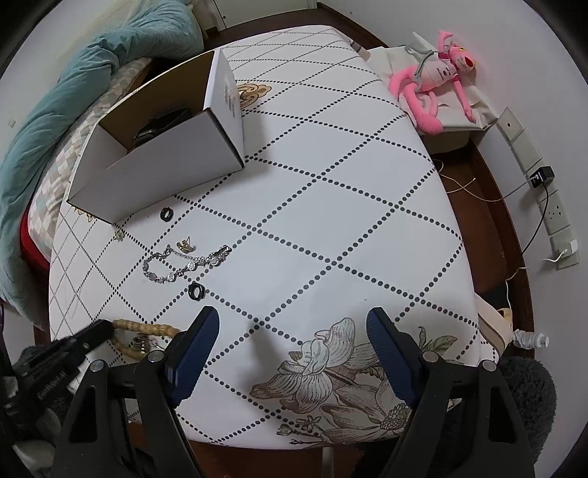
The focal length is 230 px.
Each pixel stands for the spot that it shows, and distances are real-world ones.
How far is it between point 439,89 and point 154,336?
865 mm

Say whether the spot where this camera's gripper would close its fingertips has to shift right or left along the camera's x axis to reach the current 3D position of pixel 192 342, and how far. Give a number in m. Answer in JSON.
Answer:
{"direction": "left", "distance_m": 0.041}

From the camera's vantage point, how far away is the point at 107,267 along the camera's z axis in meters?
0.19

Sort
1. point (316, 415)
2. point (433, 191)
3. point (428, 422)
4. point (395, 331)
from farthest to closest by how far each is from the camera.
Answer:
point (433, 191) → point (316, 415) → point (395, 331) → point (428, 422)

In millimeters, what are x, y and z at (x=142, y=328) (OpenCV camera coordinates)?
(-130, 69, 158)

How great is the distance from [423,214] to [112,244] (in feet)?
0.99

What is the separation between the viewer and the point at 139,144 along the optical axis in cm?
18.7

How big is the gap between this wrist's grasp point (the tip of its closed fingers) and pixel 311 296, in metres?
0.02

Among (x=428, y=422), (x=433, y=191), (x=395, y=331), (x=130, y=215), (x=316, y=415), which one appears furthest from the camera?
(x=130, y=215)

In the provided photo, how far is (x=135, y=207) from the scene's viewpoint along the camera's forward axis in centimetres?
18.9

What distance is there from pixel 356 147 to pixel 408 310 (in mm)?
133

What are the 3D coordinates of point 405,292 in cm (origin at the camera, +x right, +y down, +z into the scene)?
(7.6, 2.8, 13.7)

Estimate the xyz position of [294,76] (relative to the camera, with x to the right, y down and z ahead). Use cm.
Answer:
(0.3, -20.4, 21.1)

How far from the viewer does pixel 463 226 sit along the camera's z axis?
0.55m

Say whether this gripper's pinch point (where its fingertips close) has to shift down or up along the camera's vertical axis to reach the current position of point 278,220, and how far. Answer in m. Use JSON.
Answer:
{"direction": "up", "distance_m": 0.058}

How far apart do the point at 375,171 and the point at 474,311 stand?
0.13m

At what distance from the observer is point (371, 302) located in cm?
14.0

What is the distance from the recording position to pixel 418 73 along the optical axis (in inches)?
16.86

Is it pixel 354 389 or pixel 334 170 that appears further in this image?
pixel 334 170

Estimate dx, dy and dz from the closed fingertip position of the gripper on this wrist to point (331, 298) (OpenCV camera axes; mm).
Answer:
(25, -4, 16)

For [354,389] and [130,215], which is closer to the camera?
[354,389]

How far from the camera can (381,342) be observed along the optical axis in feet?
0.29

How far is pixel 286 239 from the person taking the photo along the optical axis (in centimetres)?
16.0

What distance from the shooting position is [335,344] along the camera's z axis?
5.38 inches

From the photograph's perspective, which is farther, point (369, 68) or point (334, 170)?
point (369, 68)

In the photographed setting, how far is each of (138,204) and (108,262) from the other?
76 millimetres

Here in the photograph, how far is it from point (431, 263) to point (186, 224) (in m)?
0.20
